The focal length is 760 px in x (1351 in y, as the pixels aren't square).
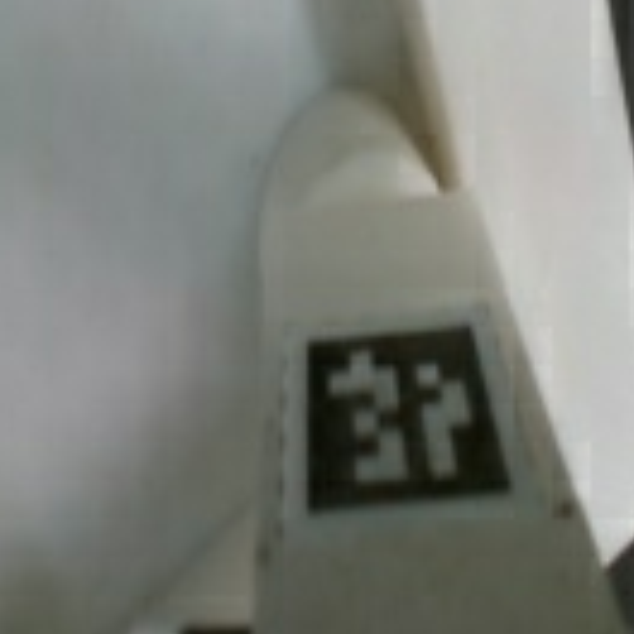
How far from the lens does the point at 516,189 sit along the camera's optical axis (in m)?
0.12

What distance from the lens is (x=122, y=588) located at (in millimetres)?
157

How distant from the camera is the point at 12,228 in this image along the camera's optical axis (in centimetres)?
14.0

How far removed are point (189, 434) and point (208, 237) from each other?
23 millimetres

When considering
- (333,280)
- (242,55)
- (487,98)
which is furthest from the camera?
(242,55)

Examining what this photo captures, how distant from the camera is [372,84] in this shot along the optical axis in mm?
143

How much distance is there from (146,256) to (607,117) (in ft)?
0.27

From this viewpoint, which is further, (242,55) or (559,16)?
(242,55)

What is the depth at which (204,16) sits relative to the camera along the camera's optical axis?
0.14 m

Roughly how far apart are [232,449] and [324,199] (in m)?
0.04

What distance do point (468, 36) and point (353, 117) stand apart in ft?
0.08

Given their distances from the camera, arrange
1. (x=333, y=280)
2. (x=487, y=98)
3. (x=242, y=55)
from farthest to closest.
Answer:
(x=242, y=55) > (x=487, y=98) > (x=333, y=280)

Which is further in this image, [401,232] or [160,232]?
[160,232]

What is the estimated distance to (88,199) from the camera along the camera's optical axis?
14.1cm

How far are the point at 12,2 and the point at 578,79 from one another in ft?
0.31

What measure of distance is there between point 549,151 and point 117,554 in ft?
0.31

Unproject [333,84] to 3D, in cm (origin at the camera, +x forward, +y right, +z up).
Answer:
(14.2, 0.3, 2.5)

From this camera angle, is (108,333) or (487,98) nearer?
(487,98)

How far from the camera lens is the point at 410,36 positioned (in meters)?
0.13

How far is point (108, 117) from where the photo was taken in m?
0.14

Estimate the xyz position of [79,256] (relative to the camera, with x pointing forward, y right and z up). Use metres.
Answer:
(0.143, -0.044, 0.006)

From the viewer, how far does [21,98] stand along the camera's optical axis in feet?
0.45

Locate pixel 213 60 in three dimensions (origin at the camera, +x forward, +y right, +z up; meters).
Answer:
(0.139, -0.019, 0.026)
